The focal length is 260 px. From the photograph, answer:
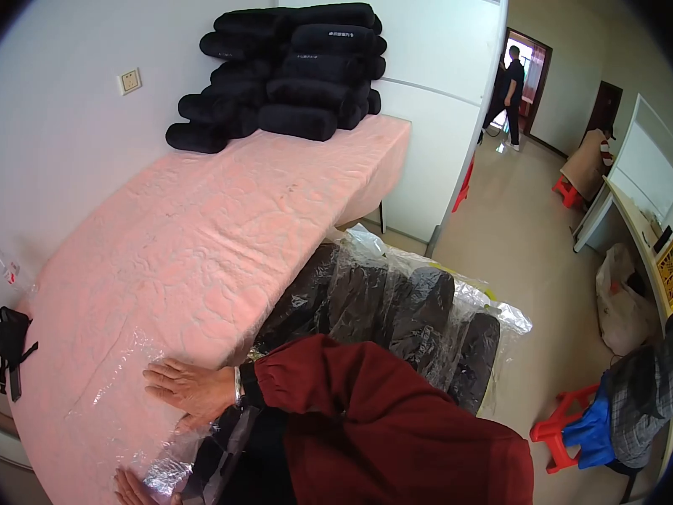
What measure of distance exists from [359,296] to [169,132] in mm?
906

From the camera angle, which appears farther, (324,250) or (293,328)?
(324,250)

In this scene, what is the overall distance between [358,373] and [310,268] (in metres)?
0.34

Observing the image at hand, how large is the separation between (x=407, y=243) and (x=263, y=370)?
125.8cm

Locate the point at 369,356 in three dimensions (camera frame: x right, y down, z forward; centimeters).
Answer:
(4.2, 13.0, 30.5)

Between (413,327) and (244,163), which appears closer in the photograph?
(413,327)

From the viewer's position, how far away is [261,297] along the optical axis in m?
0.43

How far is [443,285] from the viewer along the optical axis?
0.55 m

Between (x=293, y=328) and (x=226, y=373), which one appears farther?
(x=293, y=328)

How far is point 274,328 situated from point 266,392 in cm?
18.2

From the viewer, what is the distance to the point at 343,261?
2.065ft

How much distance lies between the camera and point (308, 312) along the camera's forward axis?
21.47 inches

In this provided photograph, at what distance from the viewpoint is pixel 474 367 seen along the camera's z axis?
483 millimetres

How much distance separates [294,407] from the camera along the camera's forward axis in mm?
296

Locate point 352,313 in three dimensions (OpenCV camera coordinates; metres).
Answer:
(0.032, 0.122, 0.512)

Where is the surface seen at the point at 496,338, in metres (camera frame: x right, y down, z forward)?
(0.410, 0.212, 0.541)

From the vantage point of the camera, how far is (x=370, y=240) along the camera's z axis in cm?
70.0

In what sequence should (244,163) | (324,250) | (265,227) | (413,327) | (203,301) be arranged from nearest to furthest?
(203,301) < (413,327) < (265,227) < (324,250) < (244,163)

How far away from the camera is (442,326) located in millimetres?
502

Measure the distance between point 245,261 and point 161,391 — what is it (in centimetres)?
29.0

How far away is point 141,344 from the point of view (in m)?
0.33

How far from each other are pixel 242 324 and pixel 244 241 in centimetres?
18.6

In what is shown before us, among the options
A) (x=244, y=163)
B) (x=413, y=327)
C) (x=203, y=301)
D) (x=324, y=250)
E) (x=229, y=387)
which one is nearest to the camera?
(x=229, y=387)
